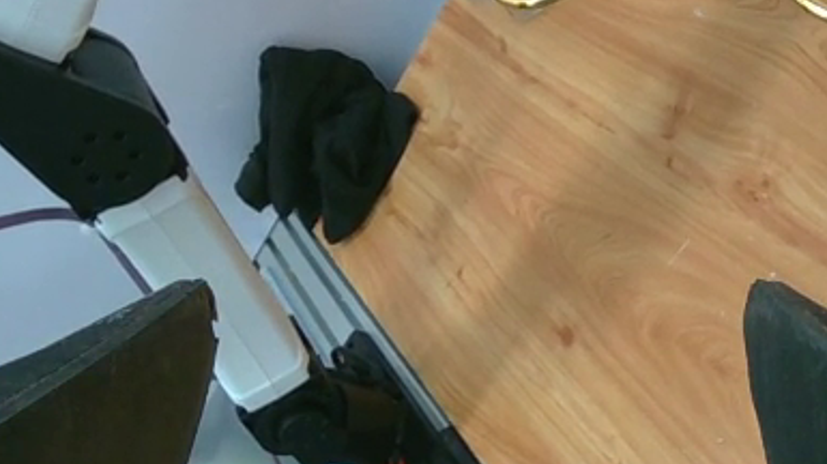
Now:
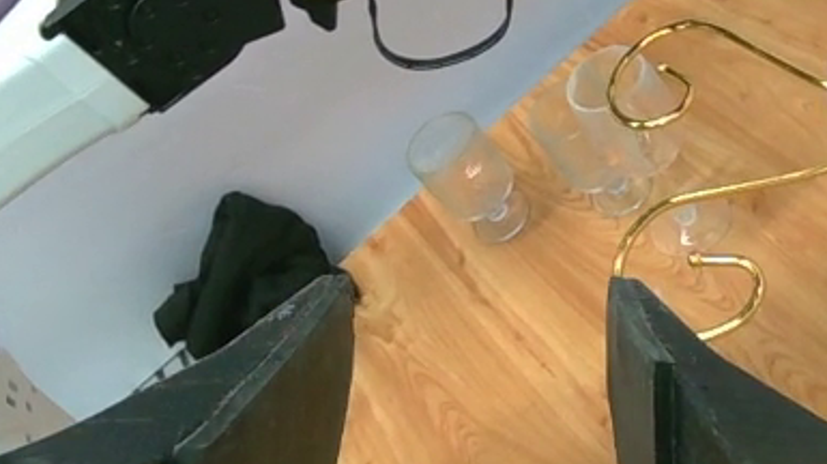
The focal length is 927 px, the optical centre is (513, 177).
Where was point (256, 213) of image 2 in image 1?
[298, 63]
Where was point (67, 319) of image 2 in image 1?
hidden
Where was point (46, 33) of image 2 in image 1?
moved
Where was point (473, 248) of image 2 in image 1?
[512, 31]
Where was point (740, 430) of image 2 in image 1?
on the gripper
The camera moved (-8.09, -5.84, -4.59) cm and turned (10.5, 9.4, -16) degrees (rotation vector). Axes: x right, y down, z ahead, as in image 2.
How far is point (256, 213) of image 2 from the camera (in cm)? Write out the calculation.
Same point in image 1: (298, 63)
Lens distortion: small
With the camera's turn undone = (298, 63) rotated by (-10.5, -9.4, 16) degrees = (153, 151)
Parallax in x = 153 - 256 = -103 px
Pixels from centre = 153 - 513 = -360 px
Depth = (focal length · move right - pixels from centre · move ahead) / parallax = (927 · (-8.09) - (-360) · (-4.59)) / (-103) = (-7499.43 - 1652.4) / (-103) = -9151.83 / (-103) = 88.9 cm
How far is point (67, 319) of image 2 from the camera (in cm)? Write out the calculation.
Same point in image 1: hidden, so can't triangulate
Estimated depth ≈ 86.1 cm
